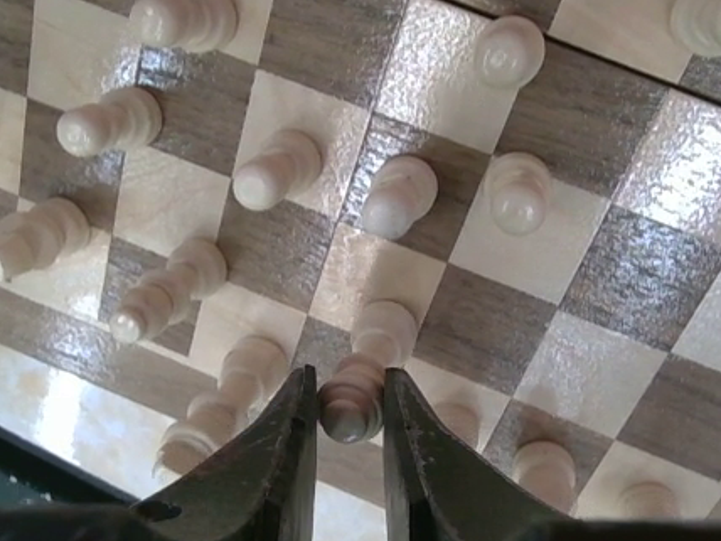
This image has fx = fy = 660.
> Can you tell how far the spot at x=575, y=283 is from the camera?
Looking through the camera, the spot at x=575, y=283 is about 0.166 m away.
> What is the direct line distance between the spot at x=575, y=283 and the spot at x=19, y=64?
The distance from the spot at x=575, y=283 to the spot at x=19, y=64 is 0.157 m.
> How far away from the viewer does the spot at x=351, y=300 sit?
The scene depth at the spot at x=351, y=300 is 0.182 m.
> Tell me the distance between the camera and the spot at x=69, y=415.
Measured from the camera, the spot at x=69, y=415 is 0.256 m away.
